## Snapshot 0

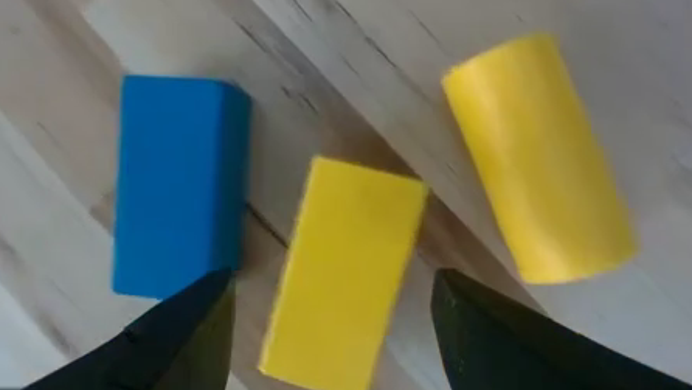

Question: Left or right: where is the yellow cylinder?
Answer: Right.

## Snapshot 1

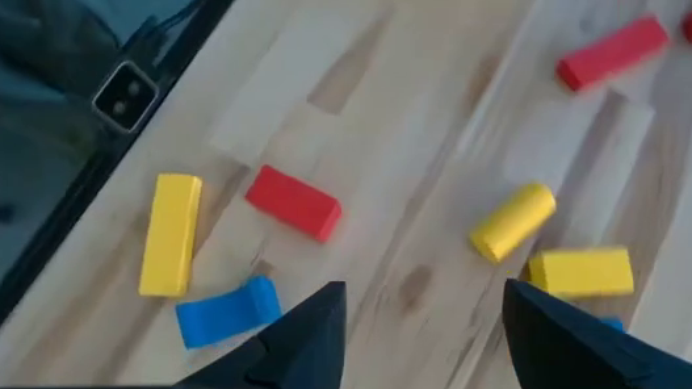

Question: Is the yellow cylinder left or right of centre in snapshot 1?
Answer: Right.

